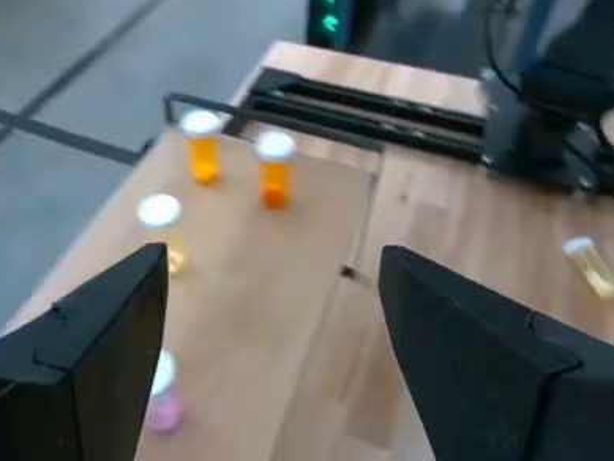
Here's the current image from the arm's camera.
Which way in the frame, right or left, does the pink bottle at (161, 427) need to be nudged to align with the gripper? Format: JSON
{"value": "right"}

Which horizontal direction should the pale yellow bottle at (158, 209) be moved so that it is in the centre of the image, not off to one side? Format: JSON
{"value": "right"}

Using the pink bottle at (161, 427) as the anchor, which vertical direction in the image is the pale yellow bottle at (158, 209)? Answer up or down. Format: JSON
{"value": "up"}

